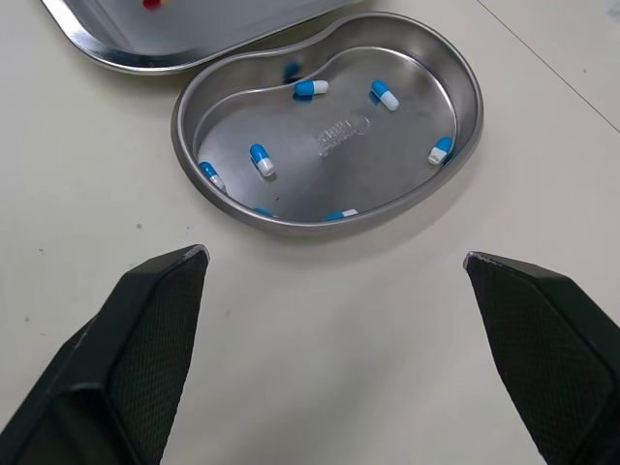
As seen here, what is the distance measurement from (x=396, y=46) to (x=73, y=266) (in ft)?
0.735

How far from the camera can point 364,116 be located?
0.226 meters

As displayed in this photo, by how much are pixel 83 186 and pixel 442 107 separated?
0.207m

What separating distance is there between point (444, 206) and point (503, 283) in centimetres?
13.2

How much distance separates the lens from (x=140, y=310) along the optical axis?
63mm

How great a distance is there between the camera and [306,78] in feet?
0.752

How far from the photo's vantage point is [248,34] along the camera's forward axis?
0.201m

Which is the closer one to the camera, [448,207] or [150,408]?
[150,408]

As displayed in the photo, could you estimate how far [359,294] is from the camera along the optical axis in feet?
0.585

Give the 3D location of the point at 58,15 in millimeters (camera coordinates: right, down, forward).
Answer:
(-127, -111, 189)

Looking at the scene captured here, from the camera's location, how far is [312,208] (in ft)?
0.641

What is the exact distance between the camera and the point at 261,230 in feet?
0.611

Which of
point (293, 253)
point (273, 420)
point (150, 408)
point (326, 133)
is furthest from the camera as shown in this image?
point (326, 133)

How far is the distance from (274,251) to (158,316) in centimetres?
11.6

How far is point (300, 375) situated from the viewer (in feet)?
0.515

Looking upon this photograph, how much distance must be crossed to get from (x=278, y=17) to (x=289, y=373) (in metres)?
0.187

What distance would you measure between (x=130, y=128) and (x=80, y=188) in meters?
0.040

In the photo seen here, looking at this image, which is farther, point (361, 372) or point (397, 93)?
point (397, 93)

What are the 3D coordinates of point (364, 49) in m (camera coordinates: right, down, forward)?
(0.035, -0.120, 0.242)

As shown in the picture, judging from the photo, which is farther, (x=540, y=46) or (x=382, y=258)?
(x=540, y=46)

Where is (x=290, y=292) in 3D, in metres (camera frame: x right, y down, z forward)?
(-0.010, 0.026, 0.175)

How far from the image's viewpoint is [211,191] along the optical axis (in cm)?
16.8

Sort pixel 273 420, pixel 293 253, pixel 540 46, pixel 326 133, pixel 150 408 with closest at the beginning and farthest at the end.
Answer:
pixel 150 408 < pixel 273 420 < pixel 293 253 < pixel 326 133 < pixel 540 46
